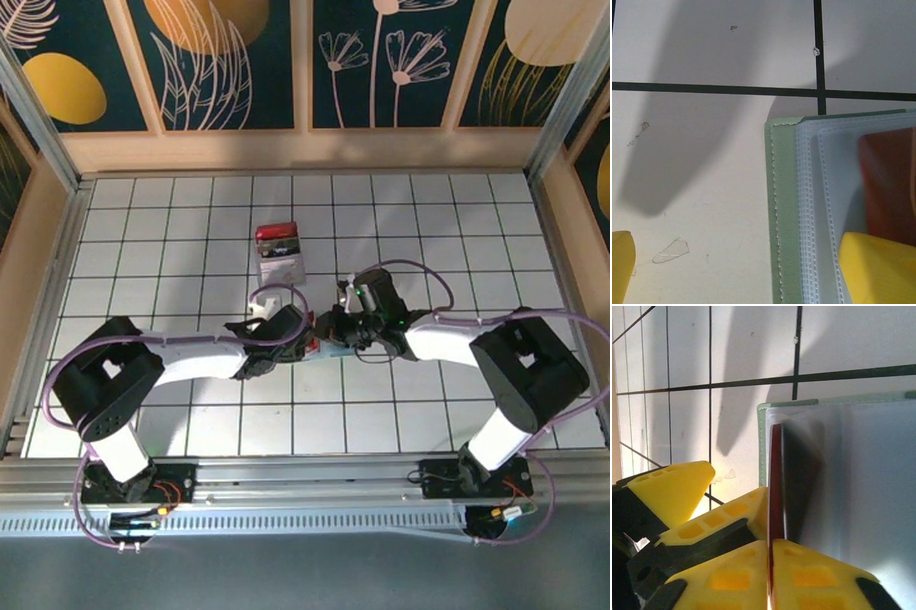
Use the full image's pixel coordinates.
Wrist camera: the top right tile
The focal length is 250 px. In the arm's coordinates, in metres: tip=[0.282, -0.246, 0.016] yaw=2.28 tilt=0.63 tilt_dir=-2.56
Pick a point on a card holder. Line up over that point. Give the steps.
Card holder: pixel (785, 221)
Where the gripper would land: (734, 239)
Error right in the image: about 0.021 m
Error up in the image: about 0.007 m
Image right, in the arm's axes = (cos(yaw), sin(yaw)) = (cos(2.28), sin(2.28)) = (-0.651, 0.759)
Image up, in the arm's axes = (-sin(yaw), cos(yaw)) = (-0.759, -0.651)
Move = error right * image right + error up * image up = 0.021 * (-0.651, 0.759) + 0.007 * (-0.759, -0.651) = (-0.019, 0.011) m
Target = tip + move = (0.282, -0.246) + (-0.019, 0.011) = (0.263, -0.235) m
Length of the move = sqrt((-0.019)^2 + 0.011^2) = 0.022 m
Lined up before the move (within 0.02 m)? 0.022 >= 0.02, so no
